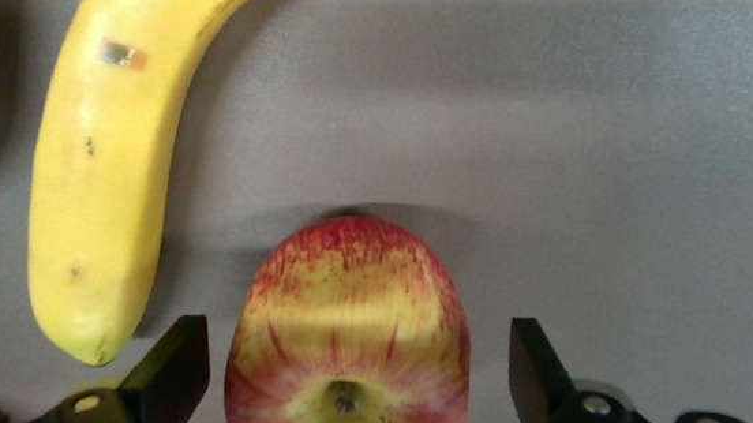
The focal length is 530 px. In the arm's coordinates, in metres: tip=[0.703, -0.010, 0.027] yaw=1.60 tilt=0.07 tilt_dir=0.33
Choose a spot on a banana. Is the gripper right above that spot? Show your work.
Banana: pixel (183, 47)
Going straight down, the gripper lands at: (358, 347)
Offset right in the image: about -0.045 m
Offset up in the image: about 0.093 m
Image right, in the arm's axes = (cos(yaw), sin(yaw)) = (cos(1.60), sin(1.60)) = (-0.029, 1.000)
Image up, in the arm's axes = (-sin(yaw), cos(yaw)) = (-1.000, -0.029)
Move = offset right * image right + offset up * image up = -0.045 * (-0.029, 1.000) + 0.093 * (-1.000, -0.029) = (-0.092, -0.048) m
New position = tip + move = (0.703, -0.010) + (-0.092, -0.048) = (0.611, -0.058) m
Length of the move = sqrt((-0.092)^2 + (-0.048)^2) = 0.104 m
Lined up (within 0.02 m)? 0.104 >= 0.02, so no
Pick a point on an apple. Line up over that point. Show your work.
Apple: pixel (347, 348)
Going straight down, the gripper lands at: (358, 347)
Offset right in the image: about -0.001 m
Offset up in the image: about 0.020 m
Image right, in the arm's axes = (cos(yaw), sin(yaw)) = (cos(1.60), sin(1.60)) = (-0.029, 1.000)
Image up, in the arm's axes = (-sin(yaw), cos(yaw)) = (-1.000, -0.029)
Move = offset right * image right + offset up * image up = -0.001 * (-0.029, 1.000) + 0.020 * (-1.000, -0.029) = (-0.020, -0.002) m
New position = tip + move = (0.703, -0.010) + (-0.020, -0.002) = (0.683, -0.012) m
Length of the move = sqrt((-0.020)^2 + (-0.002)^2) = 0.02010 m
Lined up already (within 0.02 m)? 0.02010 >= 0.02, so no
